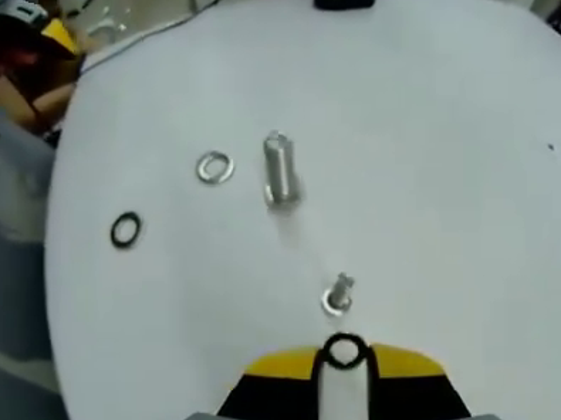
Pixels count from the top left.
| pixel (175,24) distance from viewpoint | 0.431 m |
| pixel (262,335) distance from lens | 0.195 m |
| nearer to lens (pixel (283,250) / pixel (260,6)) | pixel (283,250) |
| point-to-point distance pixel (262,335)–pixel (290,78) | 0.272 m |
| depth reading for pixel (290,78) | 0.327 m |
